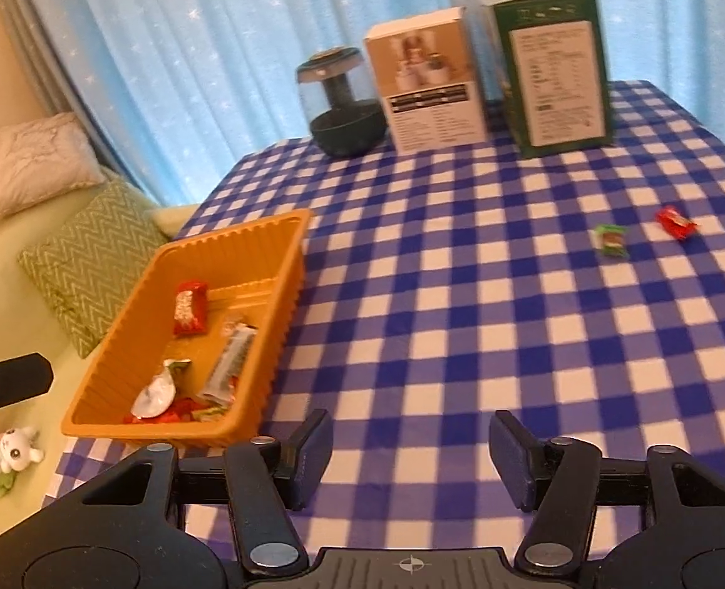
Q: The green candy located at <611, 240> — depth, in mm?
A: ~379 mm
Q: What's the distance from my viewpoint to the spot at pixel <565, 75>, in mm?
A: ~466 mm
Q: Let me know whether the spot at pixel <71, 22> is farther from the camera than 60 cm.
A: yes
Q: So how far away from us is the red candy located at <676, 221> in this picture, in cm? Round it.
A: ~36 cm
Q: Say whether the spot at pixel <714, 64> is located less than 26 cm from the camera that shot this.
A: no
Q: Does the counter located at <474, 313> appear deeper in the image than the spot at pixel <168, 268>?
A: no
